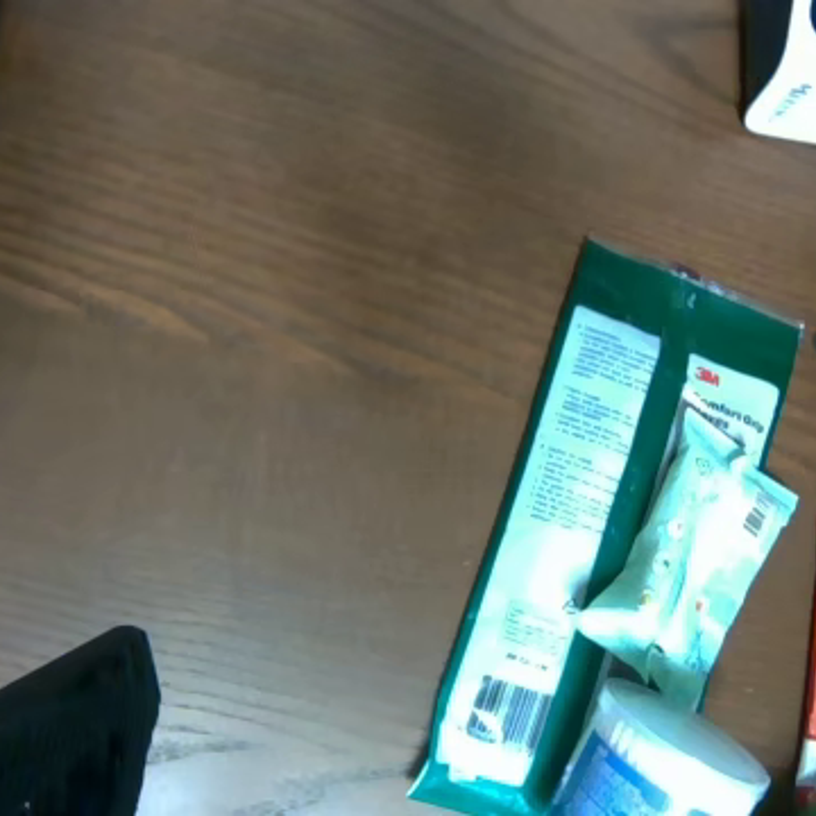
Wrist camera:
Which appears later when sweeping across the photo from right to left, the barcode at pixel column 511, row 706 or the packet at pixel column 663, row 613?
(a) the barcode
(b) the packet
a
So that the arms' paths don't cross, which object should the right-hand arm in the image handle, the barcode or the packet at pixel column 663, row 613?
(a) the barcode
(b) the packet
b
